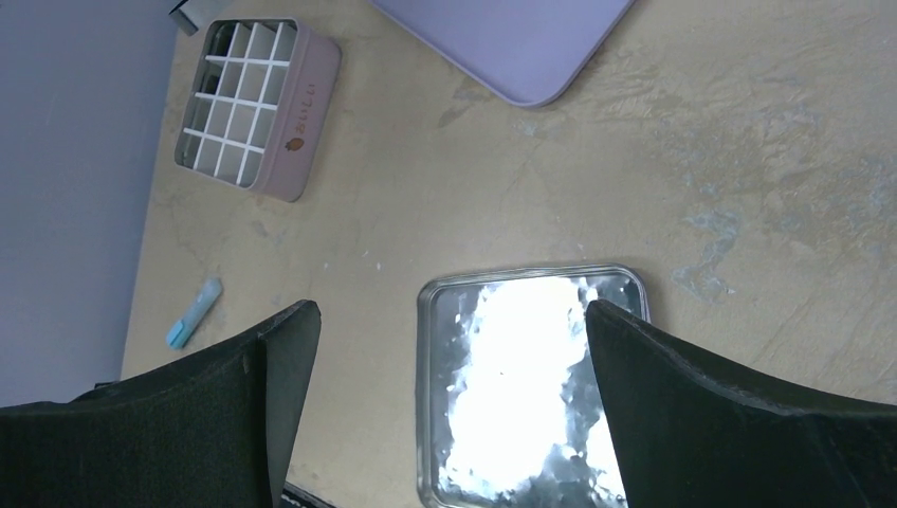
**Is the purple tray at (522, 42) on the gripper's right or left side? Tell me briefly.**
Right!

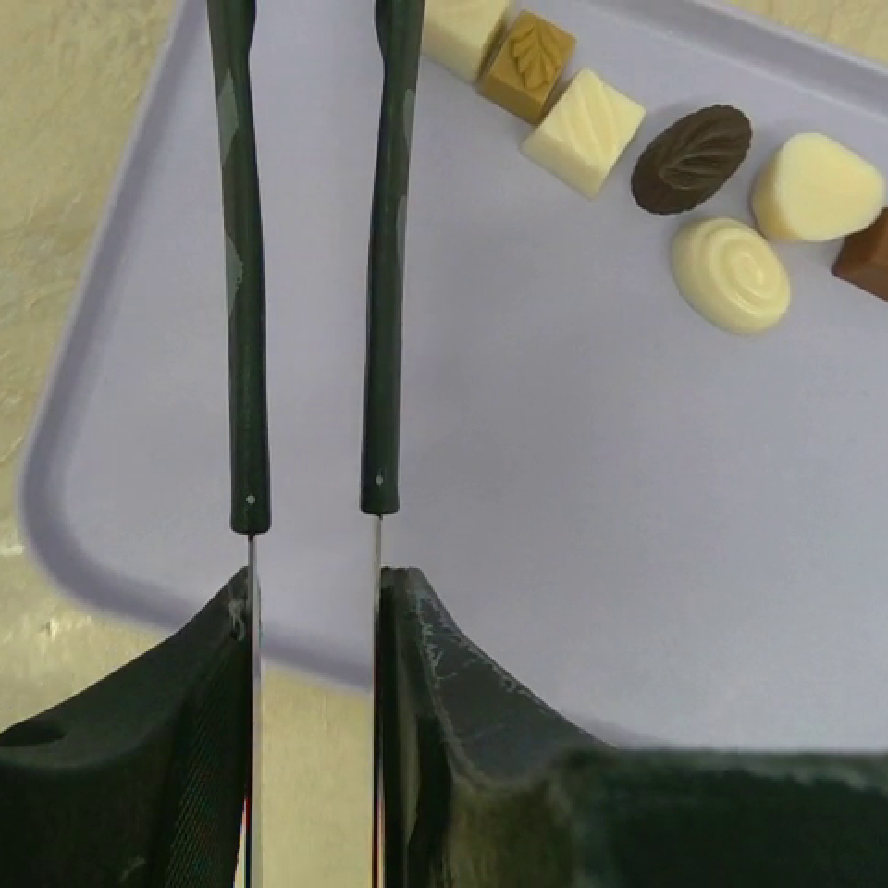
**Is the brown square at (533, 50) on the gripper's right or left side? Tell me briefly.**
Right!

